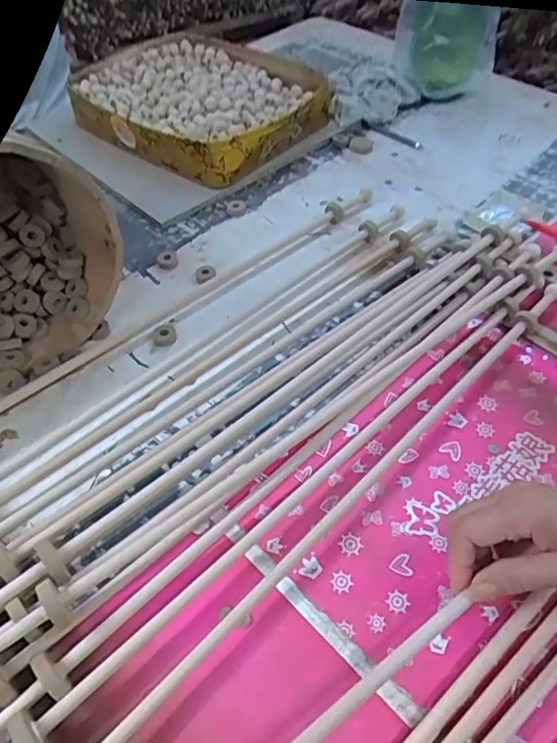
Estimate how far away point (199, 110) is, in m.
0.870
